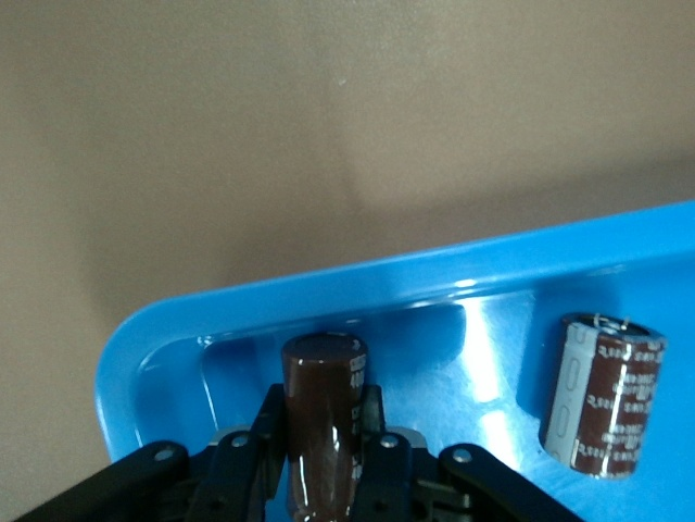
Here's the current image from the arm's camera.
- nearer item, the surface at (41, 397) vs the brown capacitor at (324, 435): the brown capacitor at (324, 435)
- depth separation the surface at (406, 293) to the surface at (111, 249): 4.1 cm
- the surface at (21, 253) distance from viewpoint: 16.4 cm
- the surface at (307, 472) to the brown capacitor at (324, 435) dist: 1.4 cm
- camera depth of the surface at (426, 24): 14.0 cm
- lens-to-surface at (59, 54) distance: 15.0 cm
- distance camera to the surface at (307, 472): 13.3 cm
